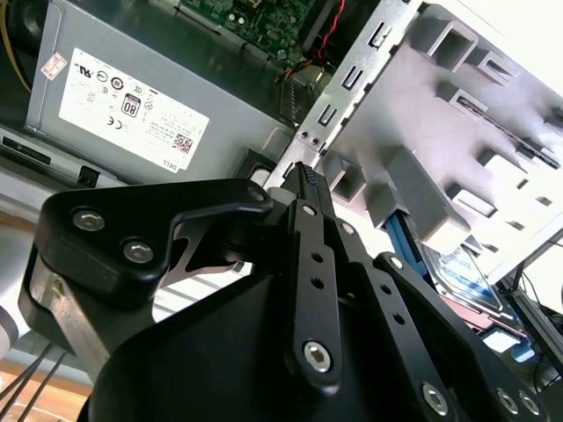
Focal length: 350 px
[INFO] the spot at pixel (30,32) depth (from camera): 30.9 cm
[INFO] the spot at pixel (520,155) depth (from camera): 36.0 cm
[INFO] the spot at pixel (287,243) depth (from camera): 10.5 cm
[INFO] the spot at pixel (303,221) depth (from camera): 11.4 cm
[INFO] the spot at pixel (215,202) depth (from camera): 10.3 cm
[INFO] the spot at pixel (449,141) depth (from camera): 35.6 cm
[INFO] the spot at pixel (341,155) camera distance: 36.9 cm
